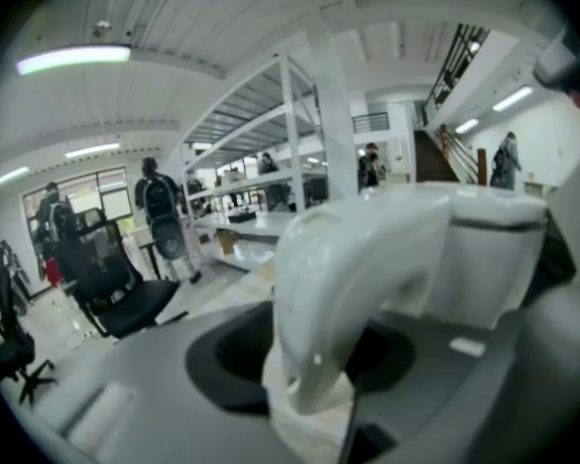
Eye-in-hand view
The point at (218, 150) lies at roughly 4 feet from the camera.
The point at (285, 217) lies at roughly 5 feet from the camera.
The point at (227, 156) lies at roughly 5 feet from the camera.
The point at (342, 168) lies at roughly 4 feet from the camera.
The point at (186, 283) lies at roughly 5 feet from the camera.
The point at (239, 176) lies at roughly 6 feet from the camera.
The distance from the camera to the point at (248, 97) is 4 feet.
